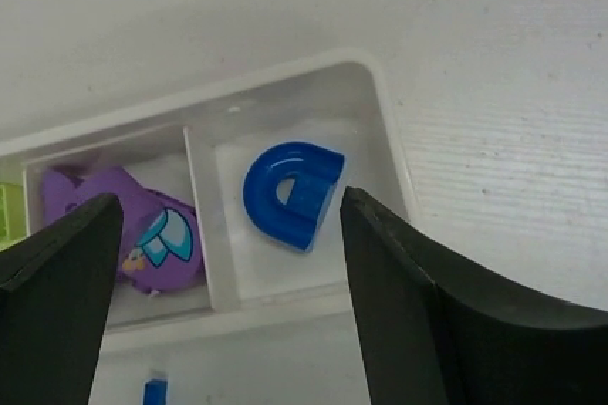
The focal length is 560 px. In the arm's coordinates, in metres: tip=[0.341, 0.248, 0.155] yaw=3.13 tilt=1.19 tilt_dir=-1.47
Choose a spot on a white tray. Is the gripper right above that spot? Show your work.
White tray: pixel (188, 144)
Where the gripper would land: (307, 243)
Error right in the picture ≈ -0.049 m
Error up in the picture ≈ 0.043 m
Picture right, in the arm's axes = (cos(yaw), sin(yaw)) = (cos(3.13), sin(3.13)) = (-1.000, 0.012)
Picture up, in the arm's axes = (-sin(yaw), cos(yaw)) = (-0.012, -1.000)
Move = error right × picture right + error up × picture up = -0.049 × (-1.000, 0.012) + 0.043 × (-0.012, -1.000) = (0.048, -0.044) m
New position = tip + move = (0.341, 0.248) + (0.048, -0.044) = (0.389, 0.204) m
Distance to move = √(0.048² + (-0.044)²) = 0.065 m
Lined up (within 0.02 m)? 0.065 ≥ 0.02, so no
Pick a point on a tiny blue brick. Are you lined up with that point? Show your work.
Tiny blue brick: pixel (156, 388)
Where the gripper would land: (307, 243)
Error right in the picture ≈ -0.078 m
Error up in the picture ≈ -0.064 m
Picture right, in the arm's axes = (cos(yaw), sin(yaw)) = (cos(3.13), sin(3.13)) = (-1.000, 0.012)
Picture up, in the arm's axes = (-sin(yaw), cos(yaw)) = (-0.012, -1.000)
Move = error right × picture right + error up × picture up = -0.078 × (-1.000, 0.012) + (-0.064) × (-0.012, -1.000) = (0.079, 0.063) m
New position = tip + move = (0.341, 0.248) + (0.079, 0.063) = (0.420, 0.311) m
Distance to move = √(0.079² + 0.063²) = 0.101 m
Lined up (within 0.02 m)? 0.101 ≥ 0.02, so no
